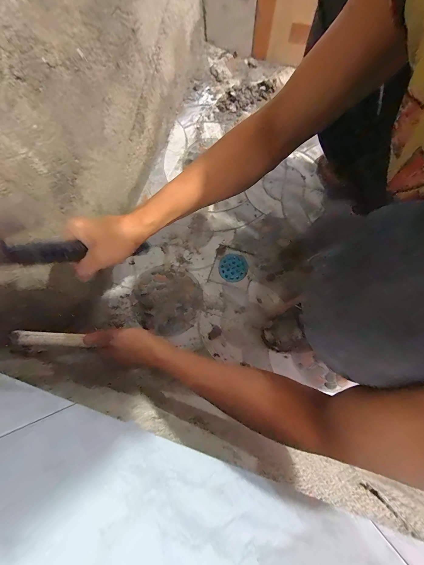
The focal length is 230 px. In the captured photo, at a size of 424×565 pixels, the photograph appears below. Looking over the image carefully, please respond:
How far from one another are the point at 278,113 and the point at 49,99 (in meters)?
0.312

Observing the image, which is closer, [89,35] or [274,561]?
[274,561]

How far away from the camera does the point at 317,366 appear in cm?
52.4

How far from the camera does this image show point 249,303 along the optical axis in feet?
1.870

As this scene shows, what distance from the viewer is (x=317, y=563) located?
0.142 meters

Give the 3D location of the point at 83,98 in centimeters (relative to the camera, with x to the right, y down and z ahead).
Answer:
(-20.4, -29.3, 36.8)

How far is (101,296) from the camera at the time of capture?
0.560 meters

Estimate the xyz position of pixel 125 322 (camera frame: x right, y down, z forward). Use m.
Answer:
(-0.207, 0.095, 0.553)

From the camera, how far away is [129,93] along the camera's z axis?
0.465 meters

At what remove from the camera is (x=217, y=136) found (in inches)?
26.52

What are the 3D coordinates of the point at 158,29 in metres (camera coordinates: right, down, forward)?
(-0.114, -0.538, 0.493)

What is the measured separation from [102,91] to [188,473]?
21.88 inches

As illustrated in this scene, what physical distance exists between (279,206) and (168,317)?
1.347ft

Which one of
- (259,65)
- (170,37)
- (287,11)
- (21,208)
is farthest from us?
(259,65)

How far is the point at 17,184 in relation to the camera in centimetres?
31.1

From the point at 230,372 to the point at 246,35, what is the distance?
90.0 cm

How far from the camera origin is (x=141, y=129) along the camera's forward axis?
1.760 ft

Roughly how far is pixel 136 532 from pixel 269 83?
36.95 inches

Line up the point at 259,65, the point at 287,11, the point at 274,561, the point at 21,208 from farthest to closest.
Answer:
the point at 259,65
the point at 287,11
the point at 21,208
the point at 274,561

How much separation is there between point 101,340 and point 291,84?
454 millimetres

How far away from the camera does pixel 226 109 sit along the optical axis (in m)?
0.685

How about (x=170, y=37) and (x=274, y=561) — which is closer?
(x=274, y=561)

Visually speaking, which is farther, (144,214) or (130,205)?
(130,205)
